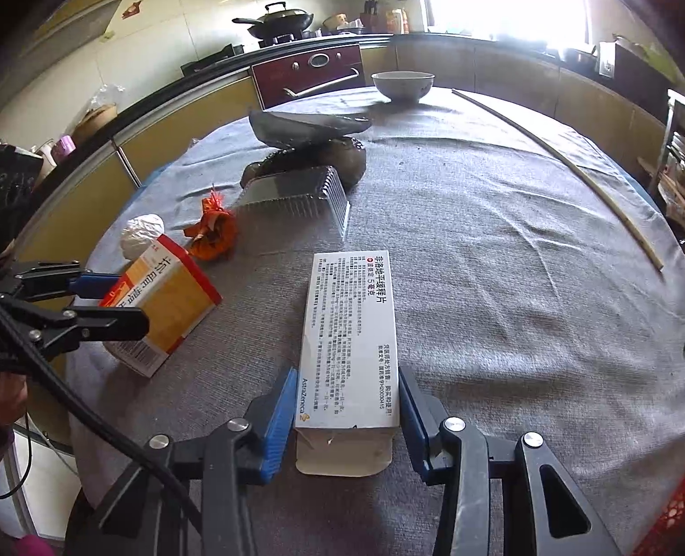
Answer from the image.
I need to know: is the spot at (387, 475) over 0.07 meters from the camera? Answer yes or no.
Yes.
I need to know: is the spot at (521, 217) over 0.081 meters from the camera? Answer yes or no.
Yes.
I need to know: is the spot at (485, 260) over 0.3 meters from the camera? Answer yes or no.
No.
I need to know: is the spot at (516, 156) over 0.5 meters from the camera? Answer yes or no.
No.
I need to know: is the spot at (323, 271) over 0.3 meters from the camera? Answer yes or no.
No.
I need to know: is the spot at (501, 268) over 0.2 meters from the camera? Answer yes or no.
No.
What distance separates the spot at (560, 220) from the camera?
0.177 meters.
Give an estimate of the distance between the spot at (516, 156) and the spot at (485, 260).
0.199 meters.
